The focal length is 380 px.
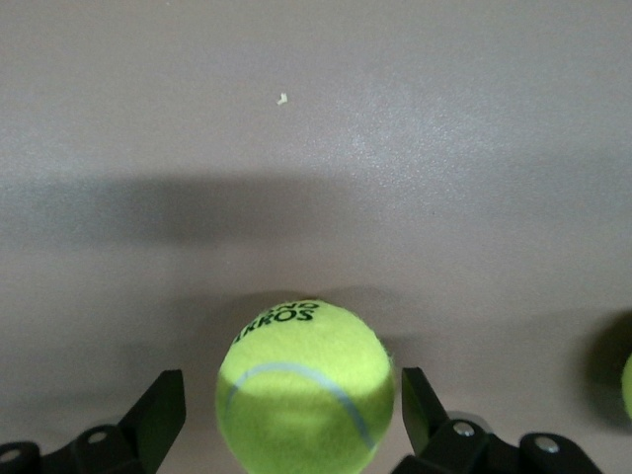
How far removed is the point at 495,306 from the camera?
0.574 feet

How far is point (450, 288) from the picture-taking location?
0.568 ft

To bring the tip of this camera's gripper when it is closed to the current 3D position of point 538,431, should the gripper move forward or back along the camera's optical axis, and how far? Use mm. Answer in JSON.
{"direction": "forward", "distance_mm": 21}

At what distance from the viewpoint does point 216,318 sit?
173 mm

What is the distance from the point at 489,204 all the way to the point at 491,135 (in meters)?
0.03

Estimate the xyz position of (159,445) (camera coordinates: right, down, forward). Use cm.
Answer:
(-5.3, 6.9, 12.7)

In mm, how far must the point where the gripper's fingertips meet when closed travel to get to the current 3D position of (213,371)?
40

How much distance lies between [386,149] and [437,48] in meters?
0.05

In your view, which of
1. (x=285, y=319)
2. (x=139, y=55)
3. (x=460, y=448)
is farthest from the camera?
(x=139, y=55)

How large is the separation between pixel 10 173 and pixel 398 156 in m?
0.17

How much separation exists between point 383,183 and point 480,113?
50 millimetres

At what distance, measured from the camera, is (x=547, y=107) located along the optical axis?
162 millimetres

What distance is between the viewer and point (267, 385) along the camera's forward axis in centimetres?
12.1

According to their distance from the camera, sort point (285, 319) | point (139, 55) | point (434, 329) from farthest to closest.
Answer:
point (434, 329) → point (139, 55) → point (285, 319)

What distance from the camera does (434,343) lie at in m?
0.18

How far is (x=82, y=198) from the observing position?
0.16 m

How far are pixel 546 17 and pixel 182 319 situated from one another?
0.20 meters

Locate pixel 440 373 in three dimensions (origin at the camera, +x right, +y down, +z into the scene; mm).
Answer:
(58, 64, 179)

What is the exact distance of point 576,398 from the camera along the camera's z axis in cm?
18.3

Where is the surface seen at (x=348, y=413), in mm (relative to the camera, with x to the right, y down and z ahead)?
(9, 56, 121)

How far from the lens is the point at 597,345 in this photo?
0.18 meters

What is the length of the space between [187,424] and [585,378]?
0.19 m

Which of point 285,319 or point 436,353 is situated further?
point 436,353

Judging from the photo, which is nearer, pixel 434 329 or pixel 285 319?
pixel 285 319

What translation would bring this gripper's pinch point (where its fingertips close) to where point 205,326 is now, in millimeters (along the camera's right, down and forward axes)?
(-40, -20, 10)

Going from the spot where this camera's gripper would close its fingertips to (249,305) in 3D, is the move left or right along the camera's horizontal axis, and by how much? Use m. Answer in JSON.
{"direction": "left", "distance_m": 0.020}

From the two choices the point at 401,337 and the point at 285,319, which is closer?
the point at 285,319
